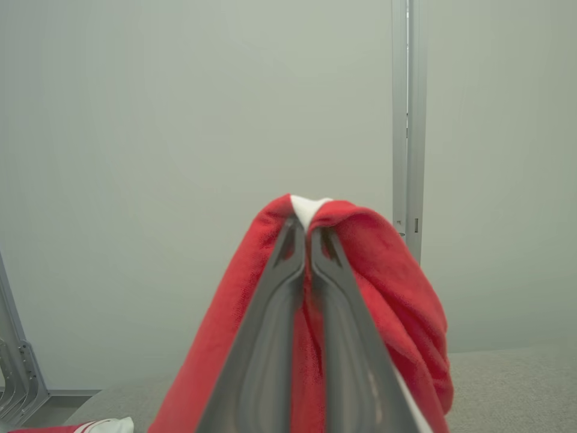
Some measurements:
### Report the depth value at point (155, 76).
~60.7 centimetres

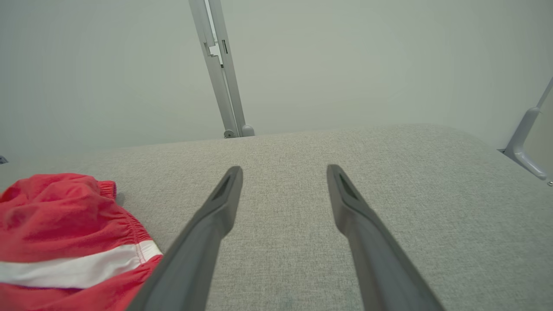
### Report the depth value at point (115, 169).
~34.6 centimetres

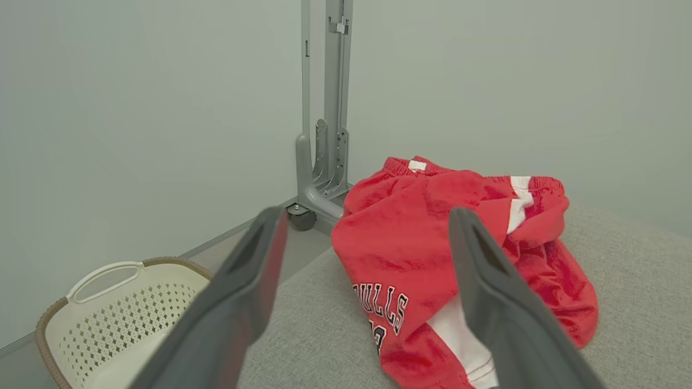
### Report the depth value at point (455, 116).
~87.2 centimetres

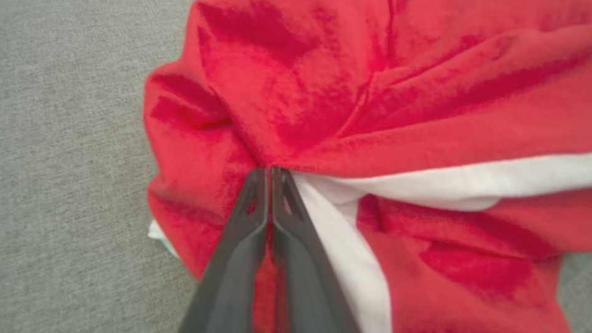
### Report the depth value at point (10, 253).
~9.8 centimetres

